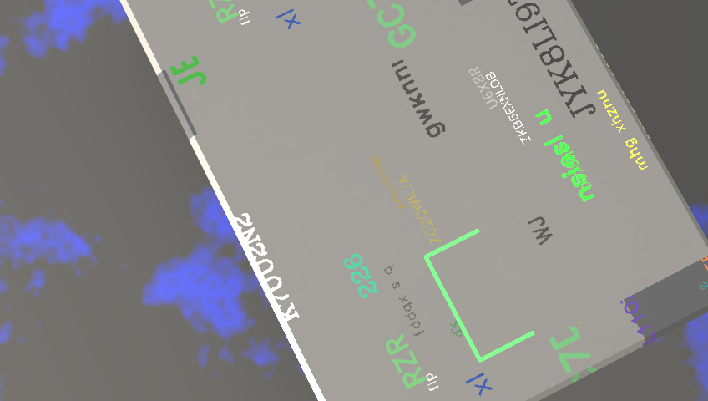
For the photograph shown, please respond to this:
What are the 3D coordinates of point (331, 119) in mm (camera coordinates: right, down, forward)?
(-3, -10, 154)

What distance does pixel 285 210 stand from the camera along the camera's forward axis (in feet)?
0.498

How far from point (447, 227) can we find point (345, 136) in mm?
18

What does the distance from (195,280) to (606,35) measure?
7.56 inches

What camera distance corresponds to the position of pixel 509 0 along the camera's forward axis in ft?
0.517

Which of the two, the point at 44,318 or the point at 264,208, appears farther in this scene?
the point at 44,318

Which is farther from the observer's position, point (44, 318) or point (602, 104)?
point (44, 318)

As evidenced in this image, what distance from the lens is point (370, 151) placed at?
15.3 cm

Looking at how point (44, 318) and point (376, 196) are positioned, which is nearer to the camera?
point (376, 196)

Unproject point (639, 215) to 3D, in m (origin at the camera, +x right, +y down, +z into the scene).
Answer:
(0.036, 0.002, 0.152)

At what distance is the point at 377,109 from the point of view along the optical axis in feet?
0.507

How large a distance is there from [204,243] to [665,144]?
0.187 m

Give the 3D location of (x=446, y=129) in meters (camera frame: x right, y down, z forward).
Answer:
(0.012, -0.009, 0.154)

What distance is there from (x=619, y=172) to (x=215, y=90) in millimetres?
53

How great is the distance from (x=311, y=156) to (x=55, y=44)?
13.92 inches

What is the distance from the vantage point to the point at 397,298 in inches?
5.90

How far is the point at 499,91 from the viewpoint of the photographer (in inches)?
6.11

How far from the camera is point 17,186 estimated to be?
0.471 metres

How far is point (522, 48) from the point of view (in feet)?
0.513

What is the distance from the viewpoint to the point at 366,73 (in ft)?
0.510

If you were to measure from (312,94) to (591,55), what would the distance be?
37 millimetres
